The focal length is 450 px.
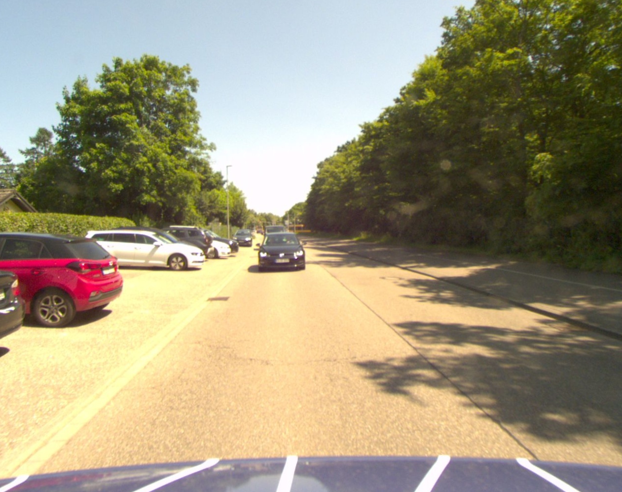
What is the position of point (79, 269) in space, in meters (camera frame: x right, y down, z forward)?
(-3.74, 0.38, 7.09)

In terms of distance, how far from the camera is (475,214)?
23521 mm

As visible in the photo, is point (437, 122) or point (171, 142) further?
point (171, 142)

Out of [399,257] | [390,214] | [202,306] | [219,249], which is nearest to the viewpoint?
[202,306]

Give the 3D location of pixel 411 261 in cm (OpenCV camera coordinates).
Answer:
(419, 60, 1912)

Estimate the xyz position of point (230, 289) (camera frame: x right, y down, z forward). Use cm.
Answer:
(-240, 124, 1311)

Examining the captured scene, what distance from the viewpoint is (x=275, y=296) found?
11.4 m

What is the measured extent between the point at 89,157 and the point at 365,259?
20390 millimetres

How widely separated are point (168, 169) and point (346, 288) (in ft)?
74.6

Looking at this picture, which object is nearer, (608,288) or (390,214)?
(608,288)

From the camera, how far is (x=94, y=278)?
7.26m

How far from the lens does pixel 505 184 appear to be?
23.1 meters

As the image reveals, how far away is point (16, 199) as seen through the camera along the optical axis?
19.2m

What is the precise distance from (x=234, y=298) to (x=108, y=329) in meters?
4.01

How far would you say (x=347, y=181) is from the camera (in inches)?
2193

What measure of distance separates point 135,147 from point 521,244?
2504 centimetres

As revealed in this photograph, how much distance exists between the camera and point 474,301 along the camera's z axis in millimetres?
9689

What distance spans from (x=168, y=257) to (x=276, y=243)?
16.1 feet

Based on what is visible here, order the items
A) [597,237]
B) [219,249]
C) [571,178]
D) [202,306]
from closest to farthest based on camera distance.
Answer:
[202,306], [597,237], [571,178], [219,249]

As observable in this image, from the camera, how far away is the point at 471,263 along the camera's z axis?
16.7m

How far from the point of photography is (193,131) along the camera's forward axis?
33733mm

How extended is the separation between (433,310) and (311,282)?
185 inches

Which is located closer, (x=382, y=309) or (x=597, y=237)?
(x=382, y=309)
